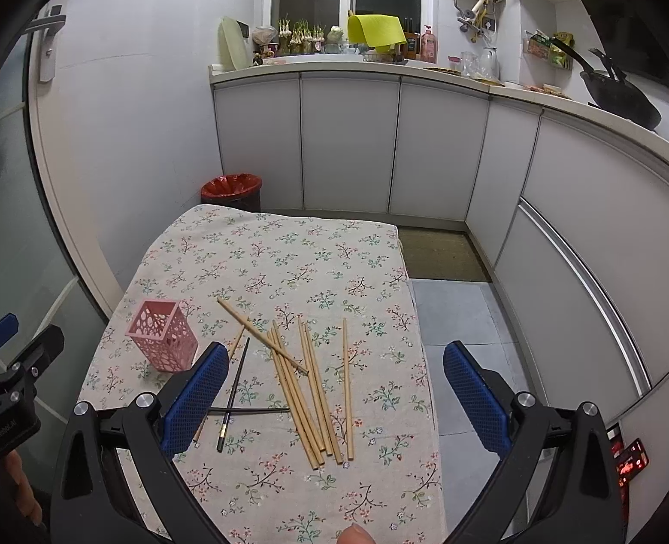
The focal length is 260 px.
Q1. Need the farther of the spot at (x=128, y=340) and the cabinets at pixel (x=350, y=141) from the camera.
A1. cabinets at pixel (x=350, y=141)

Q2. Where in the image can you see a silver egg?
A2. Not found.

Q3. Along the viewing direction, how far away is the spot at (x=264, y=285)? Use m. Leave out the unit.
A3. 0.508

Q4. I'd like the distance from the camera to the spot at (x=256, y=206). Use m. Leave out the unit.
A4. 1.027

